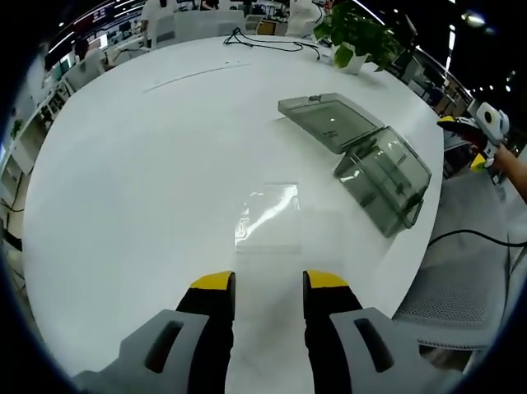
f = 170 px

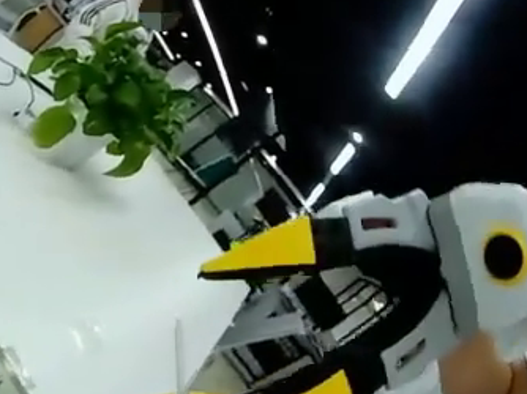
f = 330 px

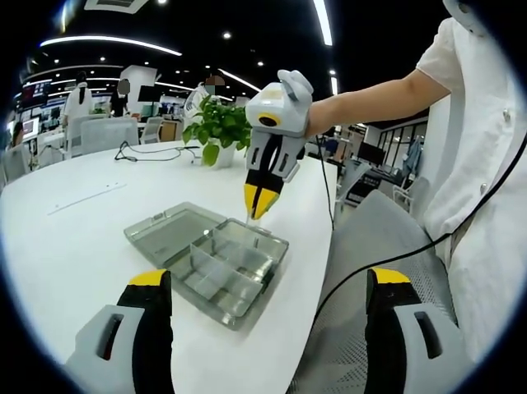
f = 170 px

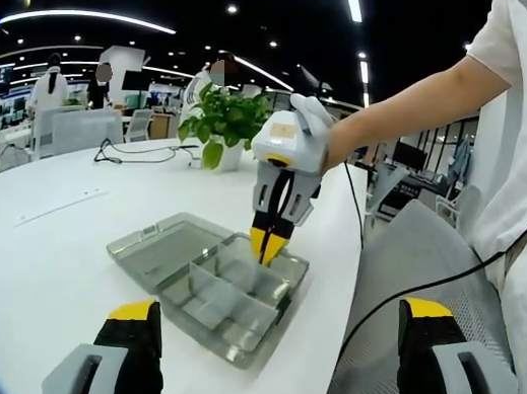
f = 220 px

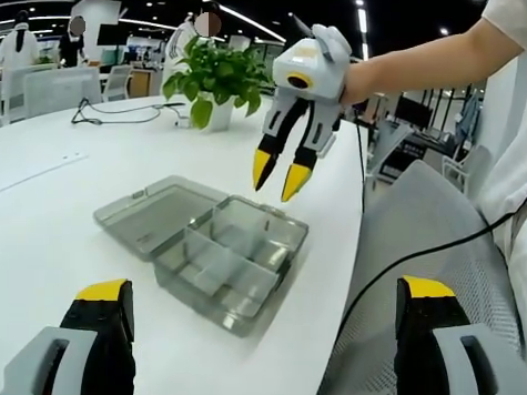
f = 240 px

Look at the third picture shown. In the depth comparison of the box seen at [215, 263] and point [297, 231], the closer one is the box seen at [215, 263].
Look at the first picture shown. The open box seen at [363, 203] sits 183 mm from the camera.
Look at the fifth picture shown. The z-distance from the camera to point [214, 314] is 206 mm.
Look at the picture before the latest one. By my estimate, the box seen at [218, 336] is 147 mm from the camera.
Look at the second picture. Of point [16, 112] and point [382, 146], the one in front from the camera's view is point [16, 112].
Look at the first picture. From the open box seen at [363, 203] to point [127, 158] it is 306 mm.
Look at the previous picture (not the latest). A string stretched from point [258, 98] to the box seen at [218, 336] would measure 711 mm.
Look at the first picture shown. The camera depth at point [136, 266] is 118 mm.
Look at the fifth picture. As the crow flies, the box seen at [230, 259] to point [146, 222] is 127 mm.
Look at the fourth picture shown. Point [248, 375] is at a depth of 148 mm.
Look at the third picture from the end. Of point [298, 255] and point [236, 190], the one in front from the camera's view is point [298, 255].
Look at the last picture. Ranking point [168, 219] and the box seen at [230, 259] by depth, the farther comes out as point [168, 219].
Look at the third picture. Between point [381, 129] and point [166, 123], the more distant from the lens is point [381, 129].
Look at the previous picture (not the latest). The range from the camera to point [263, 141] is 197 mm.
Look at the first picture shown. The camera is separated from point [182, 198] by 161 mm.
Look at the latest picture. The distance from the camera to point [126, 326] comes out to 74 mm.
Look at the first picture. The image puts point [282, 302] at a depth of 129 mm.
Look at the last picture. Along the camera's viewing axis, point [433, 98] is 3994 mm out.
